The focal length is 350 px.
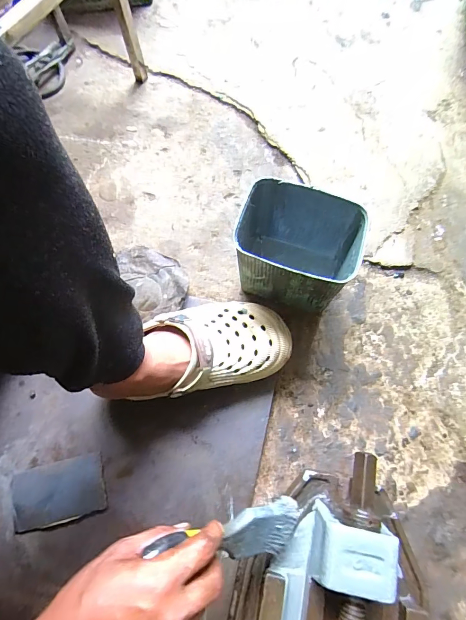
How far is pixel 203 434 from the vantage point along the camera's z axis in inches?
19.70

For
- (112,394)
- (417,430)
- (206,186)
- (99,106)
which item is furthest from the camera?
(99,106)

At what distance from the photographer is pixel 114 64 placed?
786mm

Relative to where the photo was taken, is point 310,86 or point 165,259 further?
point 310,86

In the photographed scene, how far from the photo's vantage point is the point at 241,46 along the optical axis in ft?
2.516

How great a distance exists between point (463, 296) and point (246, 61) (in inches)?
25.61

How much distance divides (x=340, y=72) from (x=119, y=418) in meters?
0.787

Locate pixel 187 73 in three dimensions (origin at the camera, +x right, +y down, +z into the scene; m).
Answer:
(-0.097, -0.513, 0.760)

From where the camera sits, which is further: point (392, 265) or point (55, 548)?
point (392, 265)

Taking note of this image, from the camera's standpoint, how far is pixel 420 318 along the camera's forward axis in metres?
0.558

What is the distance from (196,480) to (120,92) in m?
0.774

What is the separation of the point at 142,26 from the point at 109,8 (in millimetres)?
81

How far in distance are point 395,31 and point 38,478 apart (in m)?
1.096

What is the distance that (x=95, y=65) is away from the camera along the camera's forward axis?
784mm

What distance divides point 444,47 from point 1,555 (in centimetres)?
119.2

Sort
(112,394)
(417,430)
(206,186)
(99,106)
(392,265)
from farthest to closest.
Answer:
(99,106) > (206,186) > (392,265) > (417,430) > (112,394)

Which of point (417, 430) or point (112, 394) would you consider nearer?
point (112, 394)

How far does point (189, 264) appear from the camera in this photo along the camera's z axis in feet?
1.990

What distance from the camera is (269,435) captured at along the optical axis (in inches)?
19.89

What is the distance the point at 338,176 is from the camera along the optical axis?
64.4cm

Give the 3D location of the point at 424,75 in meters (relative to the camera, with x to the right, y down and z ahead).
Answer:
(0.409, -0.500, 0.726)

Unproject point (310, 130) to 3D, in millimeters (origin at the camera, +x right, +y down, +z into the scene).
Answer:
(154, -354, 682)

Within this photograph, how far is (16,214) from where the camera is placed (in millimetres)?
174
